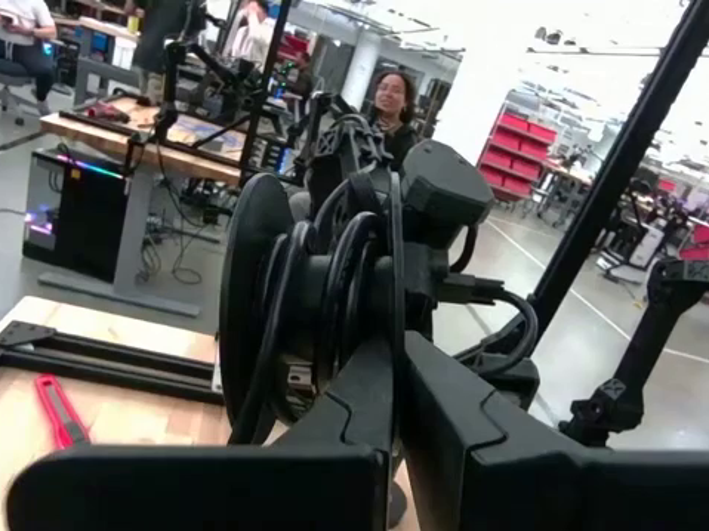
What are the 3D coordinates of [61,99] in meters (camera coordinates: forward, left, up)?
(4.035, 2.502, 1.415)

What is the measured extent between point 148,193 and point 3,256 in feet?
2.741

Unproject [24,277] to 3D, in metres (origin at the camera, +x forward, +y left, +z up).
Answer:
(2.135, 1.498, -0.054)

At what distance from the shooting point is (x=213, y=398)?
27.84 inches

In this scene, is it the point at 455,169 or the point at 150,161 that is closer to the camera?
the point at 455,169

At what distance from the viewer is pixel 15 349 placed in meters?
0.643

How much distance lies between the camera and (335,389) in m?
0.075

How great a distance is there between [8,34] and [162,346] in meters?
4.052

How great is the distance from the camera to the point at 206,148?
6.960 feet

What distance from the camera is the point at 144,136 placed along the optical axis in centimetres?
197.1

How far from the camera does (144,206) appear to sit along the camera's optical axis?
6.873 feet

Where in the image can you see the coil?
(333, 299)

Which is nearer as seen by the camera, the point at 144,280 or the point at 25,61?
the point at 144,280

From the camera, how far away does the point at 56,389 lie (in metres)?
0.615

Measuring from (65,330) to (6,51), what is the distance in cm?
406.1

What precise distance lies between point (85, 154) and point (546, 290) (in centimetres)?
215.9

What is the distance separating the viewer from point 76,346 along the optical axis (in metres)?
0.693

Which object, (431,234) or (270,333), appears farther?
(431,234)
